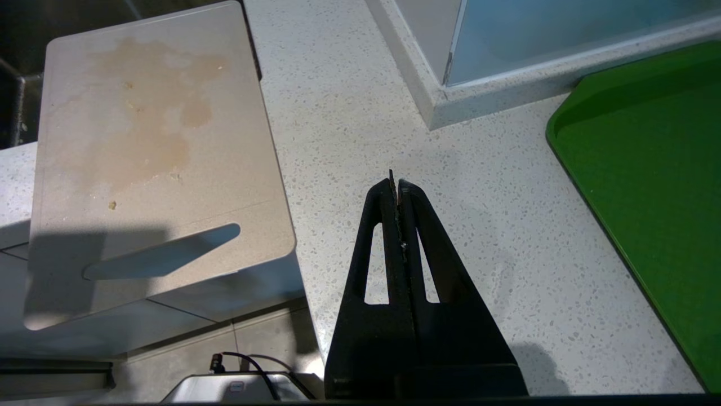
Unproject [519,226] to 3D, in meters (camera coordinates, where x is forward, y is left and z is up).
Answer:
(0.346, -0.150, -0.022)

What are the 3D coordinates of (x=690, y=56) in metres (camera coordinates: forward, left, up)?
(0.411, -0.374, 0.169)

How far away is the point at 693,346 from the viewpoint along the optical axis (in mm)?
292

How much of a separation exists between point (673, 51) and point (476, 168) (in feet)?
0.924

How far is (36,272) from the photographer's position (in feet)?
1.111

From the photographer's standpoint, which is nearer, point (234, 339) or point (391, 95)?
point (391, 95)

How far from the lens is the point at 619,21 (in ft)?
1.236

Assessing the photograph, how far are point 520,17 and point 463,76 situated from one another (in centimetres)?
7.1

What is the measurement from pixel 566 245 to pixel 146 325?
889 mm

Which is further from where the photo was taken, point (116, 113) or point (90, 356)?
point (90, 356)

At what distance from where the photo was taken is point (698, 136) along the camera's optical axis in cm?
39.3

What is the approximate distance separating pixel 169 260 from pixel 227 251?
0.055m

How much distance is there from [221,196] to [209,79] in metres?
0.161

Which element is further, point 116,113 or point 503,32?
point 116,113

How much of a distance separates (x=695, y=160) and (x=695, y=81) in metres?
0.118

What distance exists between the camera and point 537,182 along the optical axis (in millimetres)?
366

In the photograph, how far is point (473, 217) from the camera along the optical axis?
351 mm

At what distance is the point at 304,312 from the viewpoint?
1.131m

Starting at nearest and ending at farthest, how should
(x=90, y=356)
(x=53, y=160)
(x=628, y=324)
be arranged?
(x=628, y=324) < (x=53, y=160) < (x=90, y=356)

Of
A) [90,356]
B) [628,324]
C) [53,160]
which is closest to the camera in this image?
[628,324]

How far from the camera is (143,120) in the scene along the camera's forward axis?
16.06 inches

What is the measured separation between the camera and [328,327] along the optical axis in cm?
31.0

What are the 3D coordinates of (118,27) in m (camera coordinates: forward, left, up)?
(0.476, 0.323, 0.233)
